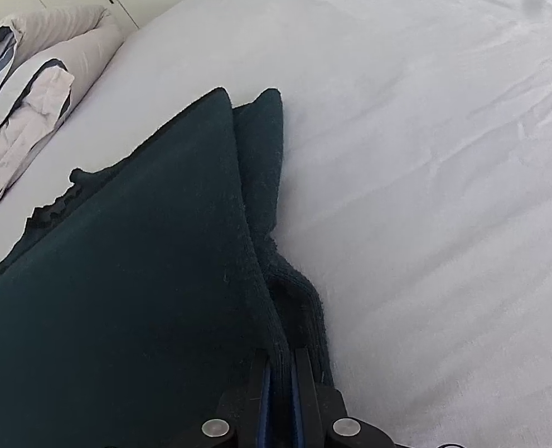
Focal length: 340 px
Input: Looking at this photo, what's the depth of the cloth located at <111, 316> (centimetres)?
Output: 15.4 cm.
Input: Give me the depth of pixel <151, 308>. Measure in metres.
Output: 0.148 m.
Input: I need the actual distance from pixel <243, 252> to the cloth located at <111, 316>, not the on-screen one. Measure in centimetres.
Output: 7.8 cm.
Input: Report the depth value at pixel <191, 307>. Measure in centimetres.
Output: 14.0 cm.
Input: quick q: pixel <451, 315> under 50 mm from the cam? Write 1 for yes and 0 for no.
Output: 0
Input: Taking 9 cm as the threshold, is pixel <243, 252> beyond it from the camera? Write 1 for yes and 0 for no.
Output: 1
